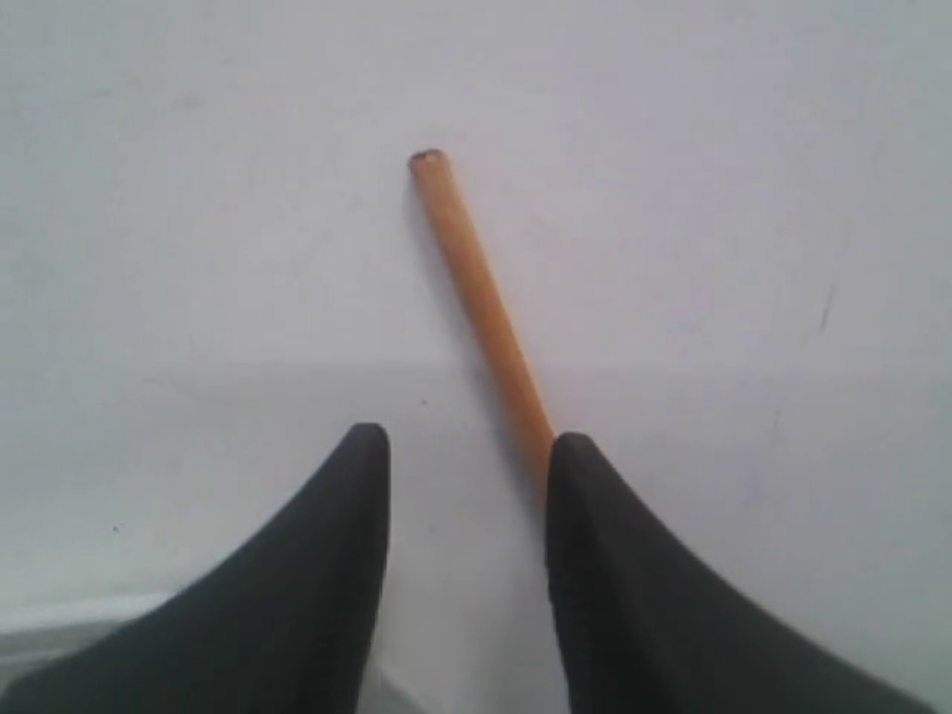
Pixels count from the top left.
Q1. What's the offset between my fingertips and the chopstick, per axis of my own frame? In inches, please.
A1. You'd move 0.0 inches right, 1.1 inches up and 1.2 inches forward.

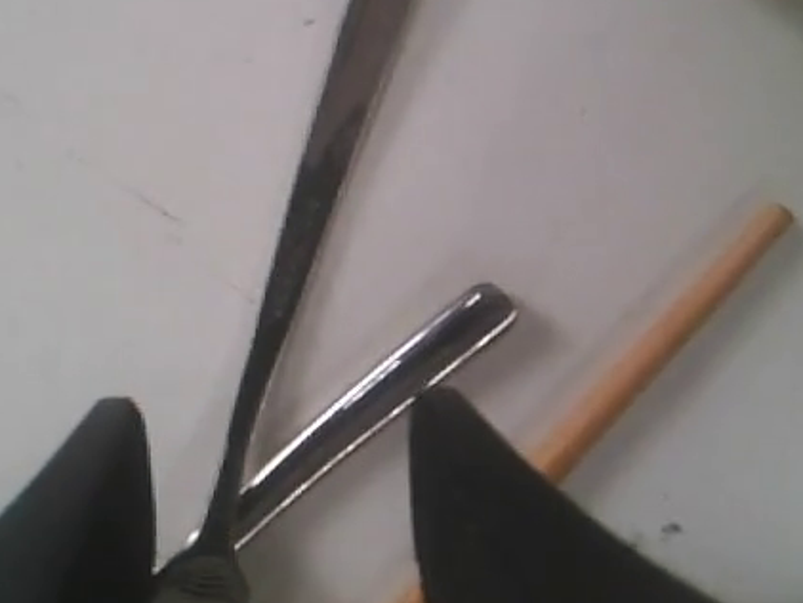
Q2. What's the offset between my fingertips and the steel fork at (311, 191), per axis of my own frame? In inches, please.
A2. You'd move 0.4 inches right, 1.0 inches up and 2.2 inches forward.

